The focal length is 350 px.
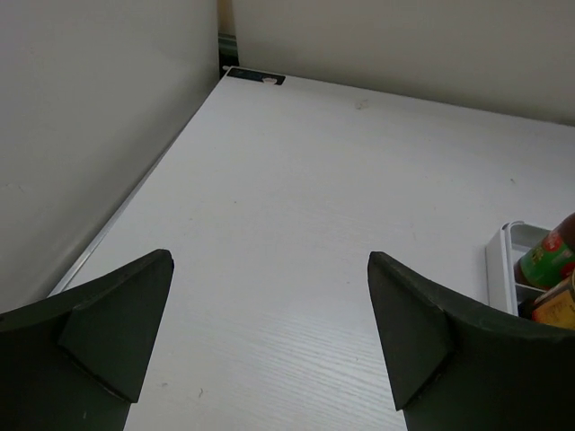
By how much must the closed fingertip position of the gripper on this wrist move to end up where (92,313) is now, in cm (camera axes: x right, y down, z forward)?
(-4.3, 0.8, -5.9)

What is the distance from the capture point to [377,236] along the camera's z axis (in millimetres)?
444

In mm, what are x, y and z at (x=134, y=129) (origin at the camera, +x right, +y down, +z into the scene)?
(-215, -131, 515)

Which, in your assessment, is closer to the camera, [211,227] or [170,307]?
[170,307]

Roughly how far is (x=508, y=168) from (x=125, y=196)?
580 millimetres

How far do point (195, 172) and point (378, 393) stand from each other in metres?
0.36

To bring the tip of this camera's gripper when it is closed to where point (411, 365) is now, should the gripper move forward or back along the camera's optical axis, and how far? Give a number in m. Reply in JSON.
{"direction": "back", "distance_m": 0.051}

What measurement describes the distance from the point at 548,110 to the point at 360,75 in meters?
0.32

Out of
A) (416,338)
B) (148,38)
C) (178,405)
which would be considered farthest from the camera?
(148,38)

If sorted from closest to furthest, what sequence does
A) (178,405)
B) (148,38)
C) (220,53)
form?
1. (178,405)
2. (148,38)
3. (220,53)

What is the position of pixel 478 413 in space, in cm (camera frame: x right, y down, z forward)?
(3.9, 3.8, 6.8)

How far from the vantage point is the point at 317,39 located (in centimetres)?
62.3

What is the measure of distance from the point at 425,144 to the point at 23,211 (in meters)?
0.55

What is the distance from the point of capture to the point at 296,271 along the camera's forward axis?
1.352 ft

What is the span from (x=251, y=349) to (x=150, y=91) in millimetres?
400

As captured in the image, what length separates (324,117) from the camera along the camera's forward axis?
591mm

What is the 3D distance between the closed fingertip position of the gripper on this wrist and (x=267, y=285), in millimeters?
258

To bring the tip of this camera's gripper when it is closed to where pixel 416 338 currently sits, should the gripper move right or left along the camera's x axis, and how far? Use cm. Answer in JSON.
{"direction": "right", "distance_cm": 4.2}

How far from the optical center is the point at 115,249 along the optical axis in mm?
426

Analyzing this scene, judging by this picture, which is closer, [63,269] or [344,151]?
[63,269]

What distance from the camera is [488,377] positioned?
6.1cm

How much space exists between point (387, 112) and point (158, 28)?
15.08 inches

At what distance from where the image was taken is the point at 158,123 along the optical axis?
1.855 ft

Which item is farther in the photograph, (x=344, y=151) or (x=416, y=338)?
(x=344, y=151)

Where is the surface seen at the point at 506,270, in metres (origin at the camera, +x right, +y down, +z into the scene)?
(0.238, 0.055, 0.368)

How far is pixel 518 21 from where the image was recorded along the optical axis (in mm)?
510

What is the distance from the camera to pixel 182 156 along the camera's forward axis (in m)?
0.53
